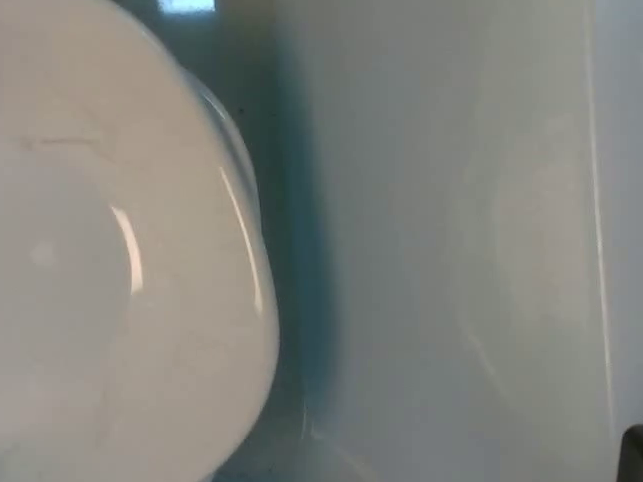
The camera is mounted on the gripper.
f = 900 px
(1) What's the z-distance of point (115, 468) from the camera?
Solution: About 0.204 meters.
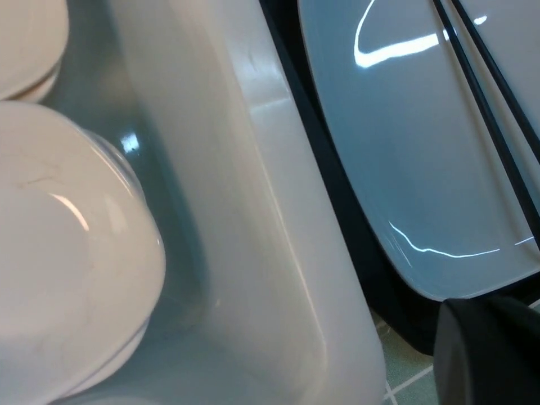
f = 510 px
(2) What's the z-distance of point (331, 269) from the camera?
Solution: About 0.162 meters.
